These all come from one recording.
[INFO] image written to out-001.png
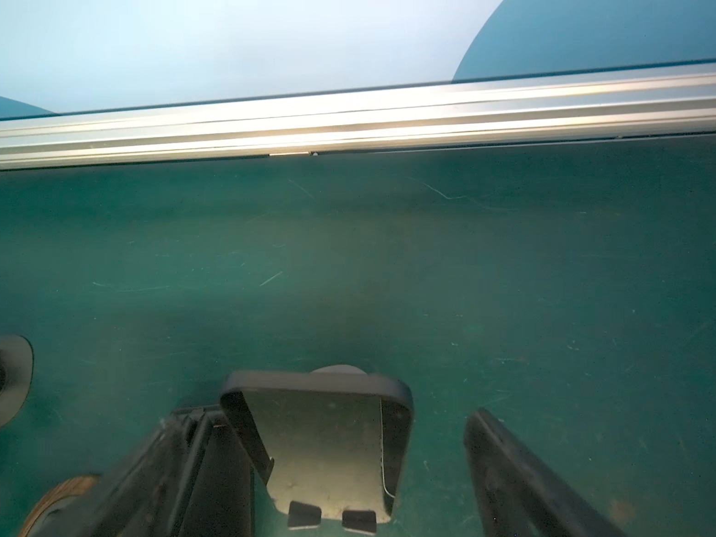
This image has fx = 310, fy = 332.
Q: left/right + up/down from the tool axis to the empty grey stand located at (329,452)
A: 0.6cm right, 4.5cm down.
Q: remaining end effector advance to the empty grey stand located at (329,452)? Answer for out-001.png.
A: 2.1cm.
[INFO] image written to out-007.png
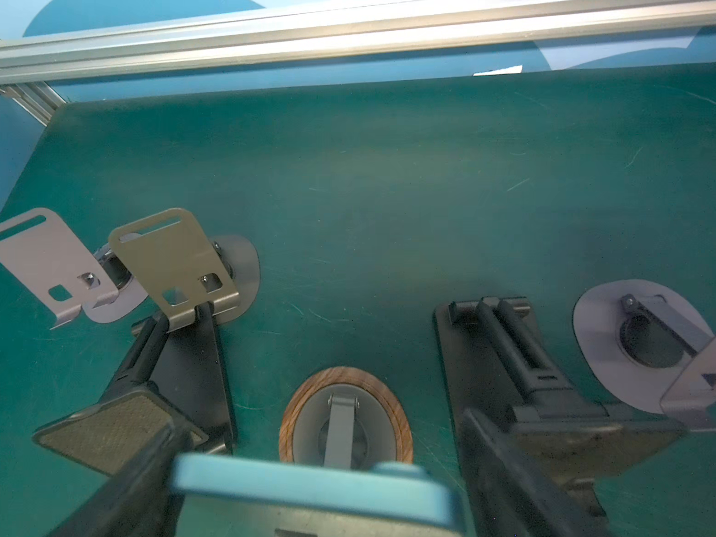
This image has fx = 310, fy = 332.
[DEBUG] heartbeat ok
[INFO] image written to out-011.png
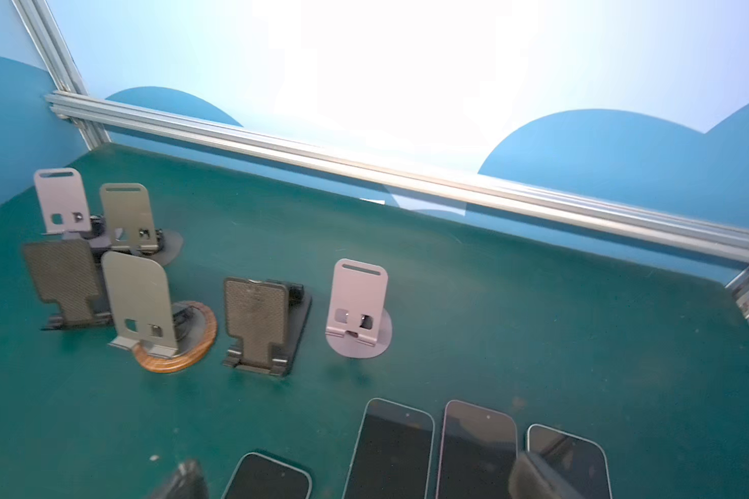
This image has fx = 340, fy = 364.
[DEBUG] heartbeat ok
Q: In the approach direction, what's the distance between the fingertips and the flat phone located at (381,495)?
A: 13.0cm.
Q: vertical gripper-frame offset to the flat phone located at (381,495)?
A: 21.1cm down.
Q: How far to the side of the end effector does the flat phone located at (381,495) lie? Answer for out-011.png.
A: 2.9cm right.
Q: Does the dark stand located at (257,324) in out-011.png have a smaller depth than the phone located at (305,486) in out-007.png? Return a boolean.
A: False
